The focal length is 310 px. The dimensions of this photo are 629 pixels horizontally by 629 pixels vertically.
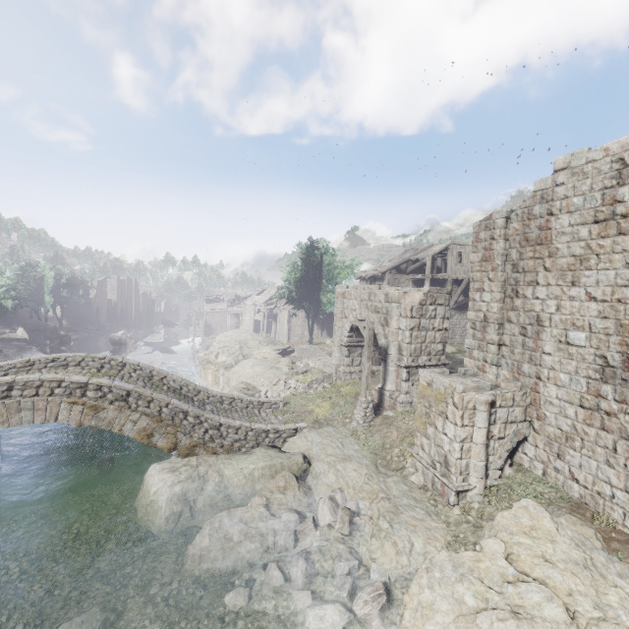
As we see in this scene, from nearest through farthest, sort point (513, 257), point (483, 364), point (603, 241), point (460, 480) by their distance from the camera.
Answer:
point (603, 241)
point (460, 480)
point (513, 257)
point (483, 364)

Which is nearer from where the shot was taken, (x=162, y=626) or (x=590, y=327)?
(x=162, y=626)

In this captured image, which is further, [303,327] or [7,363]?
[303,327]

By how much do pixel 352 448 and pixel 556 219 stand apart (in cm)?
1077

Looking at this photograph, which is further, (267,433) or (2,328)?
(2,328)

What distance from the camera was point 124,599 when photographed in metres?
8.11

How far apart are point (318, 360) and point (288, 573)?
19.4 metres

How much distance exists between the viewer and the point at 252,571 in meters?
8.47

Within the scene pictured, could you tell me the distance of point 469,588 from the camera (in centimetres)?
579

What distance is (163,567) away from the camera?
8.97 metres

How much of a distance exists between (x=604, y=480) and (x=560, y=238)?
657 cm

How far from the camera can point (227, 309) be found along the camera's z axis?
7244cm

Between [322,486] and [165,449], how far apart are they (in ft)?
21.0

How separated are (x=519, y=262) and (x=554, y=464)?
20.4ft

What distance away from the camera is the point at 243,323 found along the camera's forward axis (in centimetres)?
5947

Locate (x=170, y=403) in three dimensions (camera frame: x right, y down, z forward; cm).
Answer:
(-572, 353, 1249)

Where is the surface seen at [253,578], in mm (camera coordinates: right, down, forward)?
(-1608, 6909, 8234)

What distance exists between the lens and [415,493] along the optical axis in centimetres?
1027

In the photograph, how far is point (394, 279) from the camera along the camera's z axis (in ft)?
94.0

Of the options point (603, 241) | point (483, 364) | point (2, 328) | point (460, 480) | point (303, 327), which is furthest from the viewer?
point (2, 328)

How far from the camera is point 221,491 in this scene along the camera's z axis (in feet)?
38.2

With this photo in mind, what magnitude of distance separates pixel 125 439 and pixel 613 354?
68.2 ft

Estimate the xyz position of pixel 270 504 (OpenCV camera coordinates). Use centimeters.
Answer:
(-144, 628, 1038)
